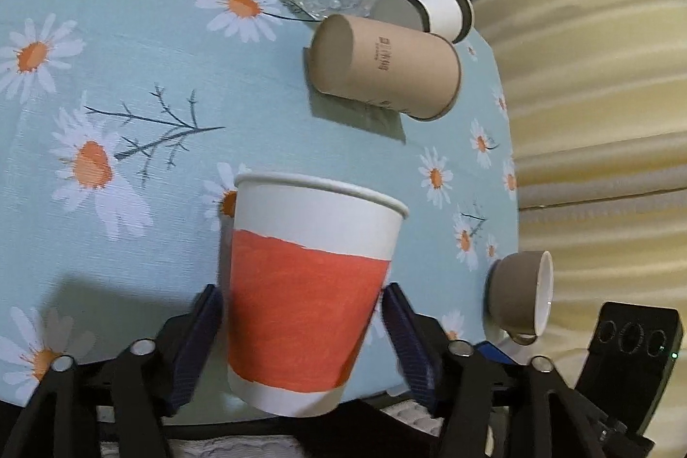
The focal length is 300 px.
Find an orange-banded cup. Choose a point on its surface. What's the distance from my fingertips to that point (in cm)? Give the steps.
Where the fingertips would meet: pixel (303, 292), depth ~ 13.1 cm
Orange-banded cup: pixel (314, 242), depth ~ 9.7 cm
Forward = object depth - fingertip depth = 9.7 - 13.1 = -3.4 cm
Right of the fingertips ~ 0.4 cm
Down from the fingertips ~ -2.6 cm
Distance = sqrt(forward**2 + right**2 + down**2) = sqrt((-3.4)**2 + 0.4**2 + (-2.6)**2) = 4.3 cm
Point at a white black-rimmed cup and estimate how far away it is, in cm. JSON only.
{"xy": [436, 6], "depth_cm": 18.8}
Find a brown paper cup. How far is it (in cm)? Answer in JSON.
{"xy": [403, 70], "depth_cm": 15.4}
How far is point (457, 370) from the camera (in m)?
0.068
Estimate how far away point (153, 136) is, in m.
0.128
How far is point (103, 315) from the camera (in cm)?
10.8
